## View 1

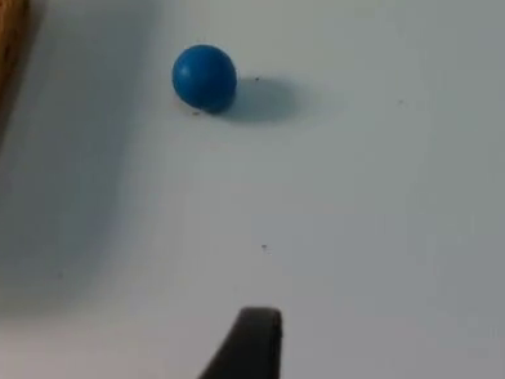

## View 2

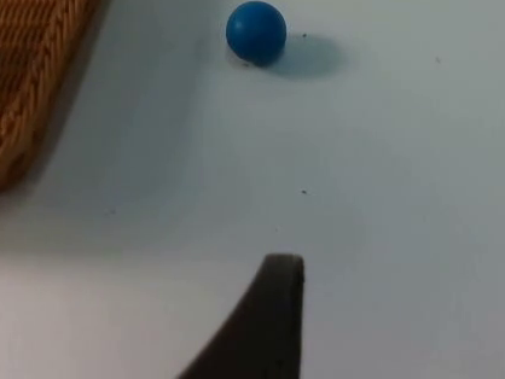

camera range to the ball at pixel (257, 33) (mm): 500
